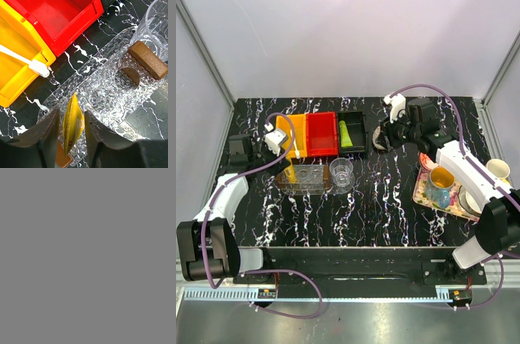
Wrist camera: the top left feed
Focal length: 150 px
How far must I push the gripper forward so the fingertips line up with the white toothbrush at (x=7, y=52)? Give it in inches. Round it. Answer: 5 inches
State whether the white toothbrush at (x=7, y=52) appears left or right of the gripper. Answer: left
